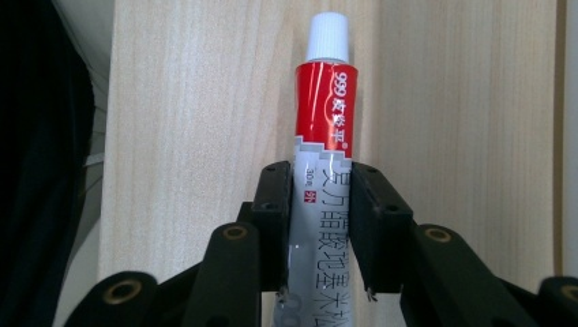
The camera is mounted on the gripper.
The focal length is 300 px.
Question: Camera distance of the red-and-silver tube at [321, 136]? (Unit: cm)
Answer: 7.8

Question: Camera distance of point [487, 251]? (Unit: cm)
Answer: 11.1

Question: Camera distance of point [82, 251]? (Unit: cm)
Answer: 19.5

Question: Camera distance of point [149, 116]? (Unit: cm)
Answer: 11.4

Question: Camera distance of point [293, 40]? (Unit: cm)
Answer: 11.5

Question: Camera distance of point [543, 237]? (Unit: cm)
Answer: 11.0

